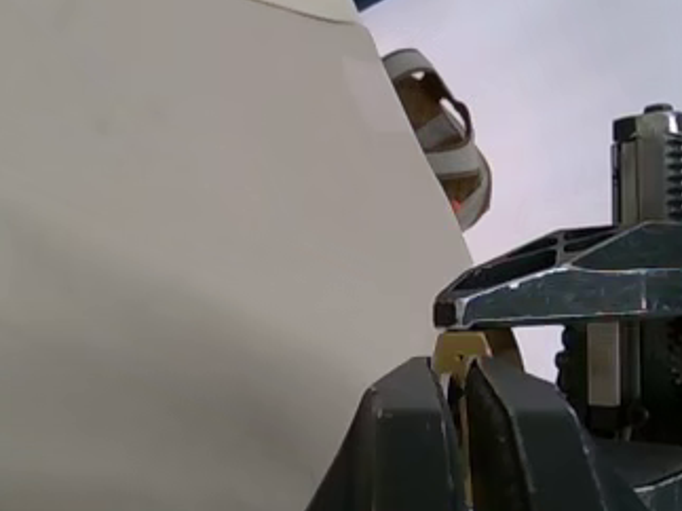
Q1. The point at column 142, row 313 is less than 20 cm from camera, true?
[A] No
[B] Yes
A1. A

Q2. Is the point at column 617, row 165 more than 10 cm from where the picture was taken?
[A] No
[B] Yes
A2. B

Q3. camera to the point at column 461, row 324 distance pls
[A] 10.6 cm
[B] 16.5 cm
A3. A

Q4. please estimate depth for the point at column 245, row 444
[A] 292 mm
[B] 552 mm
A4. A

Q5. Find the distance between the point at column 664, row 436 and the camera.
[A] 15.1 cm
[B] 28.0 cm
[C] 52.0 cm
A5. A

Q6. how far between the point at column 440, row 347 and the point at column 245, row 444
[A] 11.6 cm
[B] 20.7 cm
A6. B

